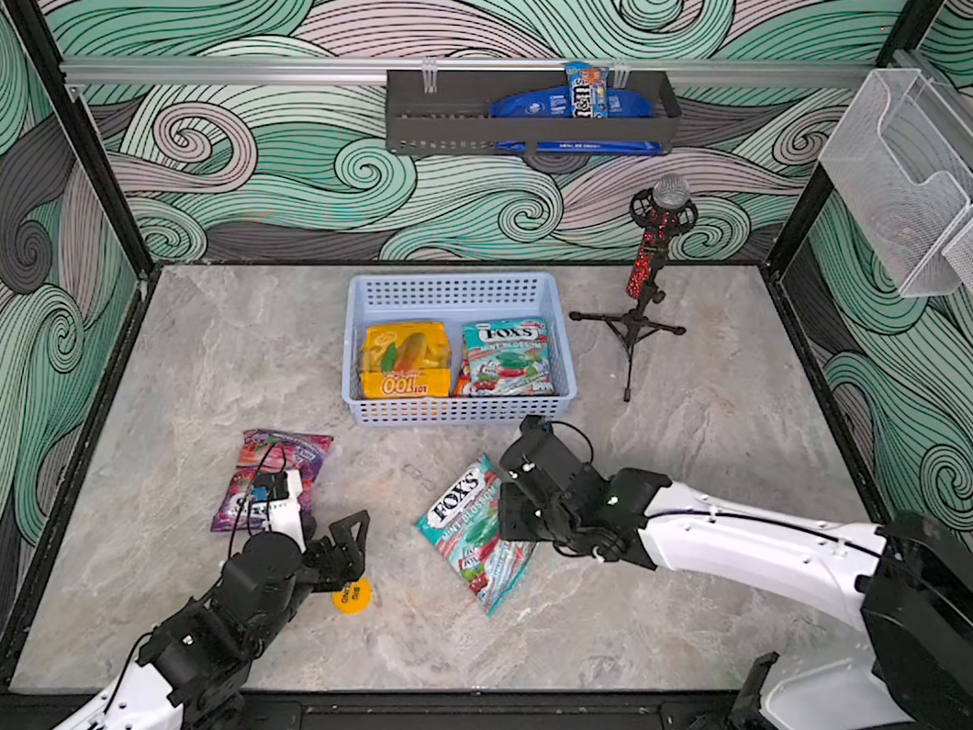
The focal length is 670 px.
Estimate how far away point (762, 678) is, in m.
0.66
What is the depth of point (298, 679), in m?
0.79
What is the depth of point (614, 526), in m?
0.59
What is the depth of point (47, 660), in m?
0.81
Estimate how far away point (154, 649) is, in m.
0.60
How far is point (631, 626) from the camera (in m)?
0.83
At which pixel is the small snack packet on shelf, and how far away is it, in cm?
(588, 82), 92.5 cm
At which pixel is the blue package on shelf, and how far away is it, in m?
(622, 103), 0.945 m
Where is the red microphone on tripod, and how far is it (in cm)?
(667, 209), 96.0 cm
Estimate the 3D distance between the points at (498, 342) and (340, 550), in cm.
45.1
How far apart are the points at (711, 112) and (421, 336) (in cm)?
58.0
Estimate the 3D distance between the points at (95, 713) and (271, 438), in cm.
45.9
